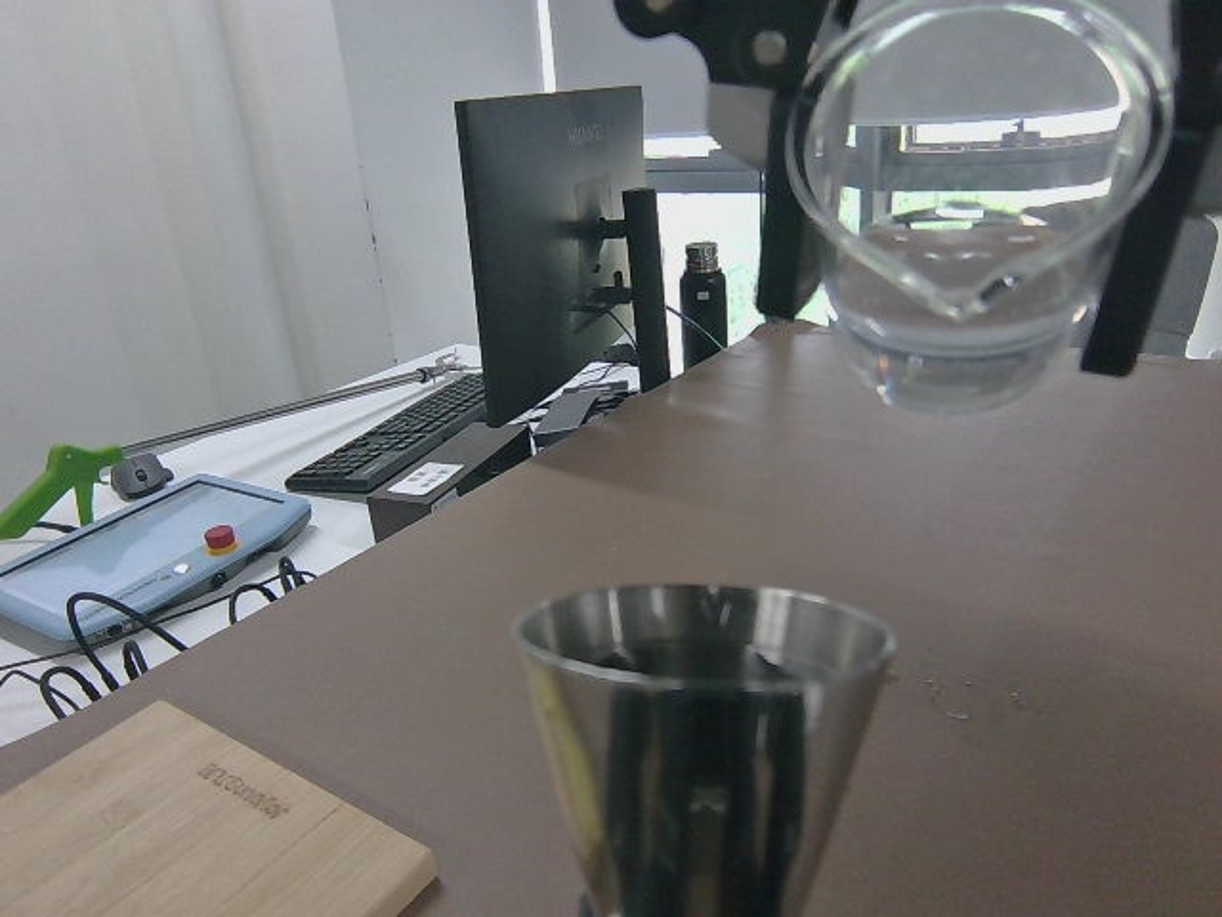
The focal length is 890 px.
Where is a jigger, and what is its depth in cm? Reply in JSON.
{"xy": [701, 711], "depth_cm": 8.9}
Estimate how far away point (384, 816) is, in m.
0.471
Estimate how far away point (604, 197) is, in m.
1.108
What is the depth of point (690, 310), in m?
1.296
